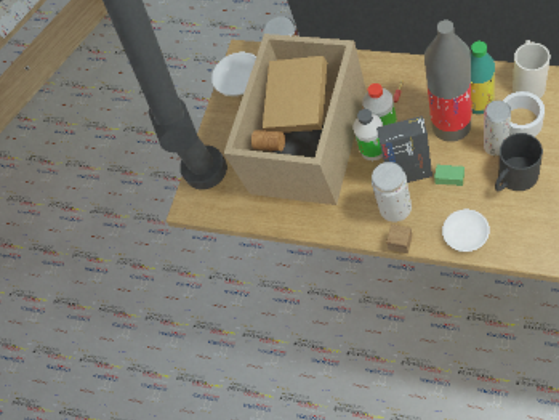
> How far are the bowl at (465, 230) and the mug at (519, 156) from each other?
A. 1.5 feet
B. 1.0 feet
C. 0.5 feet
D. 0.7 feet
D
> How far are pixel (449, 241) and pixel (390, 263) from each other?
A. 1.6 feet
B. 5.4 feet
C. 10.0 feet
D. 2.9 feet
D
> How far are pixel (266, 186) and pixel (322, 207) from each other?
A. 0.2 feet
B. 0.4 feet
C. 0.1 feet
B
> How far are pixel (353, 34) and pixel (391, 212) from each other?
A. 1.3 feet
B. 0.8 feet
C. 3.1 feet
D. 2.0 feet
C
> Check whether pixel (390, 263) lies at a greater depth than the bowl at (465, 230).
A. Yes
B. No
A
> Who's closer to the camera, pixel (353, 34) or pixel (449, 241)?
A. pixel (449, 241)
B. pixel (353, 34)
A
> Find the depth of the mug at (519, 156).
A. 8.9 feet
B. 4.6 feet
B
